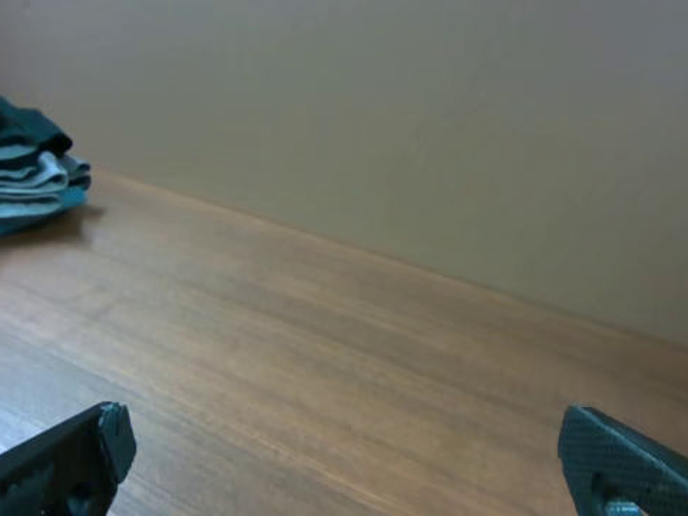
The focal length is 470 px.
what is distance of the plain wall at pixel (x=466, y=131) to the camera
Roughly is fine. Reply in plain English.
From the lens, the plain wall at pixel (x=466, y=131) is about 55 centimeters away.

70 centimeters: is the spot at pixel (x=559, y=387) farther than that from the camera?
No.

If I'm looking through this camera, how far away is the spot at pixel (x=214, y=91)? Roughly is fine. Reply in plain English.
From the lens, the spot at pixel (x=214, y=91) is about 67 centimeters away.

